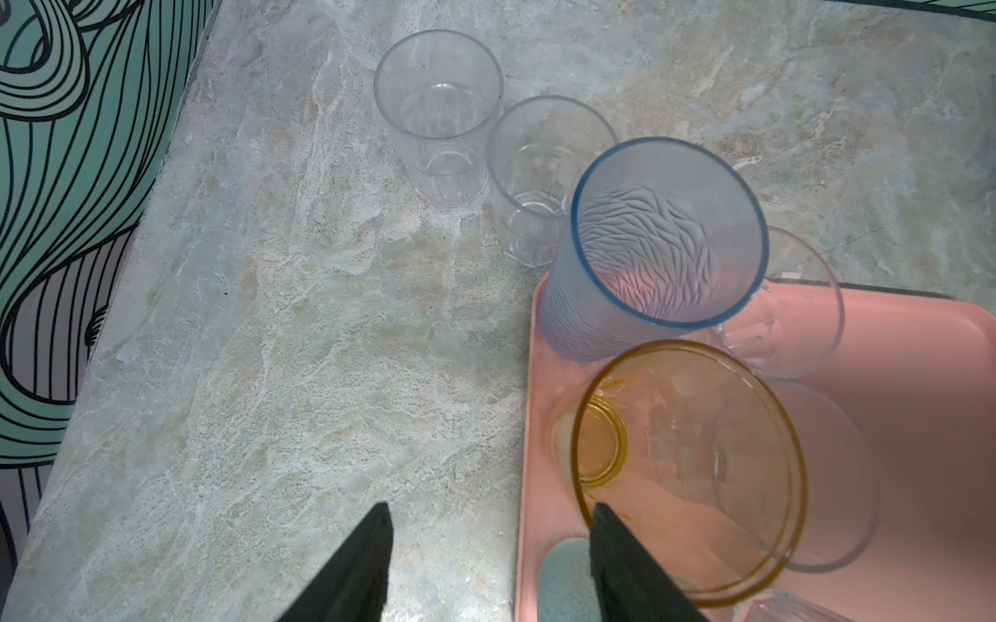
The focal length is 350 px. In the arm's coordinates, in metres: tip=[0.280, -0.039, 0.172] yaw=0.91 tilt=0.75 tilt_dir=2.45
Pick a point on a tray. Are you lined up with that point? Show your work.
Tray: at (894, 340)
Going straight down, the gripper lands at: (485, 457)
Error right in the picture ≈ 0.329 m
Error up in the picture ≈ 0.080 m
Picture right, in the arm's axes = (cos(yaw), sin(yaw)) = (cos(0.91), sin(0.91)) = (0.614, 0.790)
Picture up, in the arm's axes = (-sin(yaw), cos(yaw)) = (-0.790, 0.614)
Move = error right * picture right + error up * picture up = 0.329 * (0.614, 0.790) + 0.080 * (-0.790, 0.614) = (0.139, 0.309) m
New position = tip + move = (0.280, -0.039) + (0.139, 0.309) = (0.419, 0.270) m
Distance to move = sqrt(0.139^2 + 0.309^2) = 0.339 m
Lined up (within 0.02 m)? 0.339 >= 0.02, so no
